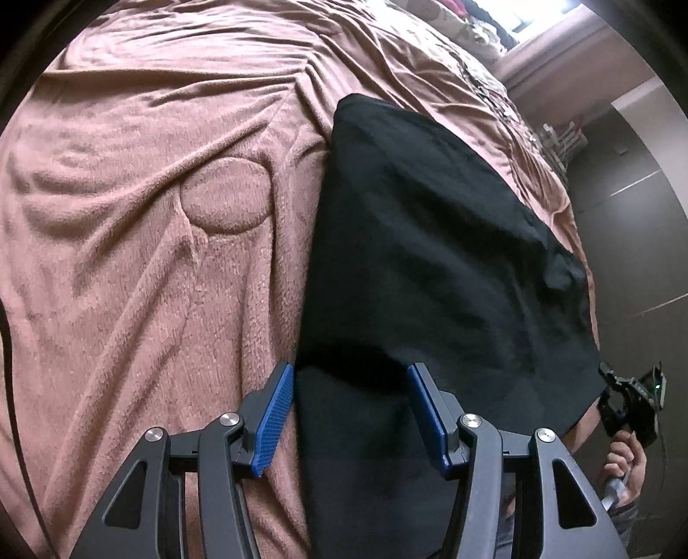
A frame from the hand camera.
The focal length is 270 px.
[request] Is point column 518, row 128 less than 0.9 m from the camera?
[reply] yep
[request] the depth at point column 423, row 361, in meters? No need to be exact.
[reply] 0.12 m
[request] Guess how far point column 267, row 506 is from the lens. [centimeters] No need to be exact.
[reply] 8 cm
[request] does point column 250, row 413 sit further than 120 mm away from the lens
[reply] nope
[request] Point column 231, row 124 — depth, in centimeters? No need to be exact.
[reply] 14 cm
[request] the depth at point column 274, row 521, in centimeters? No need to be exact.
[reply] 8 cm
